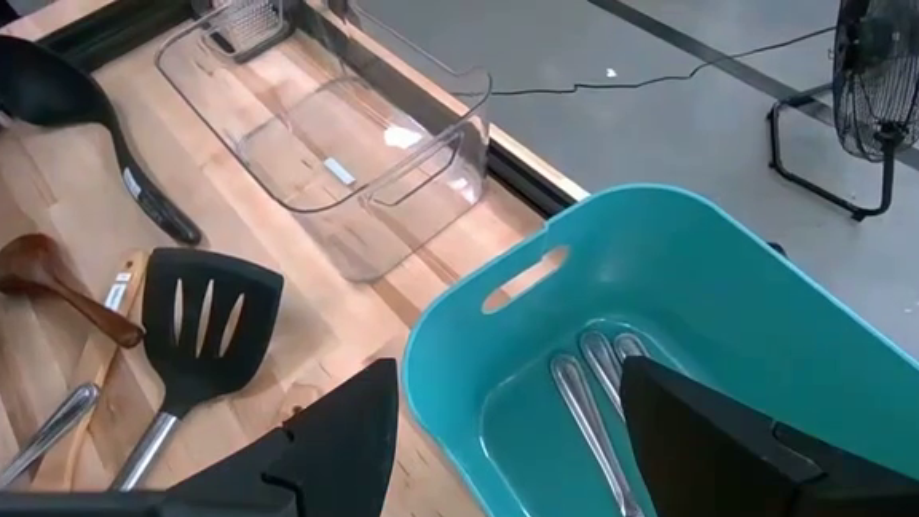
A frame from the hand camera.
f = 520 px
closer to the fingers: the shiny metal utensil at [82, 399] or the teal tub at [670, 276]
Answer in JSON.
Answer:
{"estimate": "teal tub"}
